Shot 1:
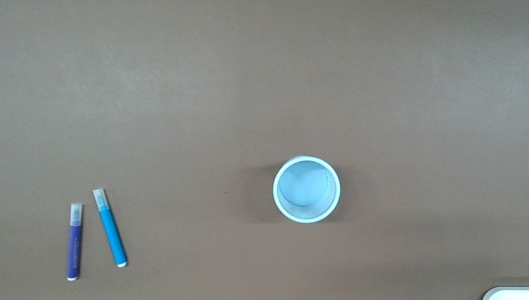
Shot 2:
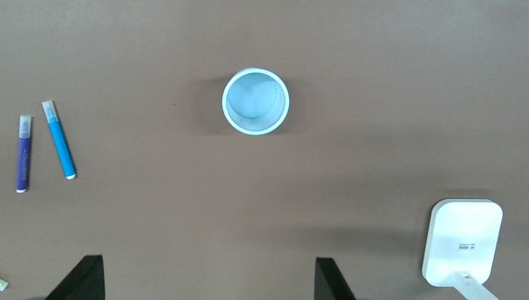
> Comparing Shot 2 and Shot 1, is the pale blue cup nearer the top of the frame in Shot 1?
no
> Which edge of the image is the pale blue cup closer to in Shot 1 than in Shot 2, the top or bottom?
bottom
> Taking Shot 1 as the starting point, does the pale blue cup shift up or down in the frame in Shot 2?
up
